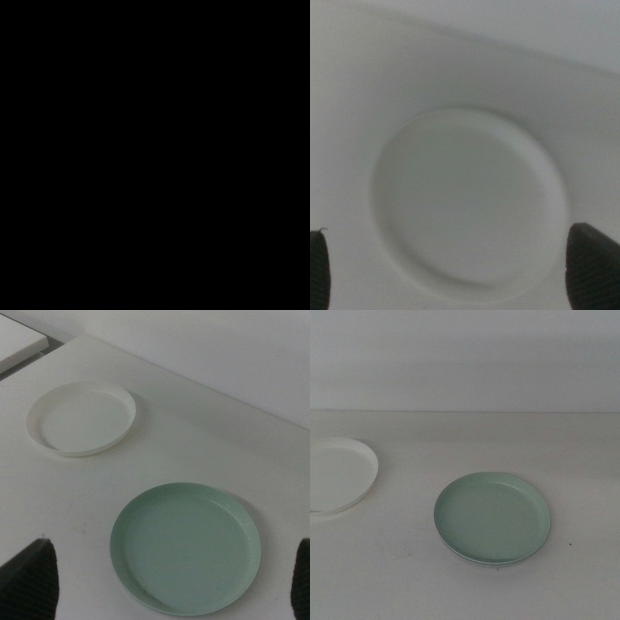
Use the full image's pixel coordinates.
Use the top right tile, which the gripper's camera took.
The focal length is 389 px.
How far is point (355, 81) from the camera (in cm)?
43.5
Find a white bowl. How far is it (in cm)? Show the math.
Position in the image: (467, 202)
Endpoints: (371, 204), (567, 204)
Span in pixels = 567 − 371 = 196 px
Physical span ≈ 20.3 cm
Depth = focal length × physical span / span in pixels = 389 × 20.3 / 196 = 40.3 cm
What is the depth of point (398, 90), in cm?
43.9
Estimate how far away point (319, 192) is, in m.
0.371
